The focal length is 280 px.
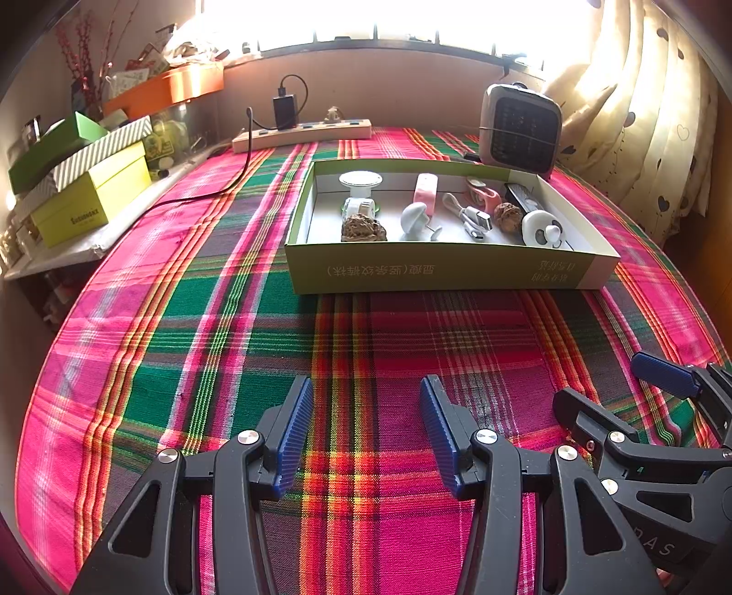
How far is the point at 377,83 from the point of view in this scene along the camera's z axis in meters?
0.481

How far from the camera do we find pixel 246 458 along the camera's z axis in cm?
6.6

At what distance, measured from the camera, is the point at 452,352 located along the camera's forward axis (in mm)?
140

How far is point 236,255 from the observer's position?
197 mm

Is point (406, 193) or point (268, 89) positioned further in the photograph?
point (268, 89)

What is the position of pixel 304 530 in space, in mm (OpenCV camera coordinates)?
(-24, 85, 83)

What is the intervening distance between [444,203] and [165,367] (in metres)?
0.249

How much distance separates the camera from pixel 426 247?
14.0 cm

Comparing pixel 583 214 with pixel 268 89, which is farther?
pixel 268 89

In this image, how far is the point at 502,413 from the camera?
0.380 ft

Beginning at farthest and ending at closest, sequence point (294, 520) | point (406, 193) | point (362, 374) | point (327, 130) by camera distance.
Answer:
point (327, 130) → point (406, 193) → point (362, 374) → point (294, 520)

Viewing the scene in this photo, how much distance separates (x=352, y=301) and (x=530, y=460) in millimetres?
124

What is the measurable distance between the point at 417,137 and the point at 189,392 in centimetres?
53.0

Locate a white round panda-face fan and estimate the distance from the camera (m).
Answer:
(542, 228), 0.186 m

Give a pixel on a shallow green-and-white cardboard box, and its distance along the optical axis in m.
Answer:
[439, 270], 0.153 m

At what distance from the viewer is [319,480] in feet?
0.322

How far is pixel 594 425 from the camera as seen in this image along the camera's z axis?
82mm

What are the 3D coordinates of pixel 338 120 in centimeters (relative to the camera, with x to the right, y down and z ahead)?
(-5.0, -34.9, 42.8)

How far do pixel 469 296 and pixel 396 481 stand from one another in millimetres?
116
